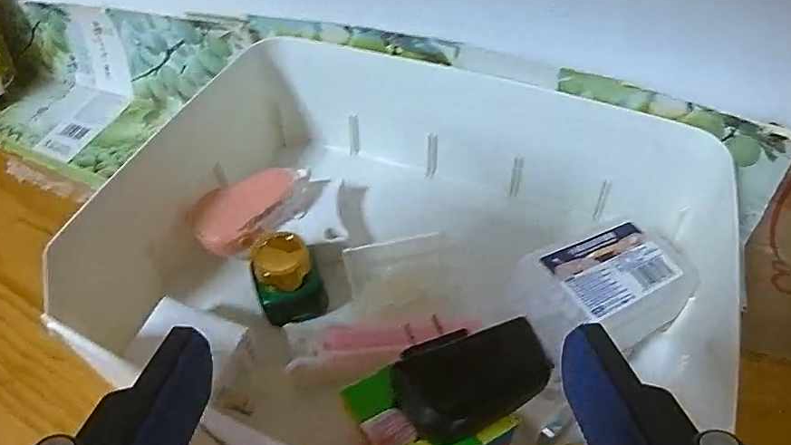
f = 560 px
**Is the pixel column number of the labelled box at x=617, y=270 higher than that of the image's centre column?**
Yes

**Cropping away the half of the image with the part of the labelled box at x=617, y=270, which half would be kept, right or left?**
Left

